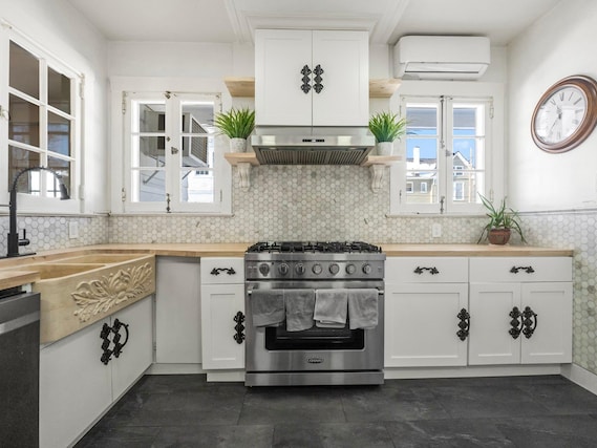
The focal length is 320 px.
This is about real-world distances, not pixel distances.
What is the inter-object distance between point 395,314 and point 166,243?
196 centimetres

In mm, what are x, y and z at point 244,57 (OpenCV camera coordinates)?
(-470, -1466, 2855)

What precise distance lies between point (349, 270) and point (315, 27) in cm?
184

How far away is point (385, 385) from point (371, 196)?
4.96 ft

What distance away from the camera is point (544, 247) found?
2.48 m

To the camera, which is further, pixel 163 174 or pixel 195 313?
pixel 163 174

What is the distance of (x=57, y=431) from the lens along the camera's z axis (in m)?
1.42

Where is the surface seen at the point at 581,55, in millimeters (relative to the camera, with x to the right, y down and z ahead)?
(1922, -1146, 2177)

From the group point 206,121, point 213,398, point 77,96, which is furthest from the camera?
point 206,121

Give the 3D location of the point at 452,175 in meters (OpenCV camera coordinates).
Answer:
(1.41, -0.44, 2.94)

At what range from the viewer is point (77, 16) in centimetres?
247

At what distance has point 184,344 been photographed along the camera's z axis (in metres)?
2.35

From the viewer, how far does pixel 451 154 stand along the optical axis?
9.62ft

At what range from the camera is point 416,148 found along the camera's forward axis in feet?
9.63

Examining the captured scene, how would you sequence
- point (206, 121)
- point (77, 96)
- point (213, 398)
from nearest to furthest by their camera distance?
1. point (213, 398)
2. point (77, 96)
3. point (206, 121)

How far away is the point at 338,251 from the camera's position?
7.19ft

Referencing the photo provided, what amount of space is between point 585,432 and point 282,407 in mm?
1636

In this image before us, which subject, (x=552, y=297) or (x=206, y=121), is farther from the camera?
(x=206, y=121)

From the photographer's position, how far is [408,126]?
2.92 metres

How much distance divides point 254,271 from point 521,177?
2.39 meters

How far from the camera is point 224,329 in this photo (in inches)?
86.7

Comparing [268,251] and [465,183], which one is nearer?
[268,251]

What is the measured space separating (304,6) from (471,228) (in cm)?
228
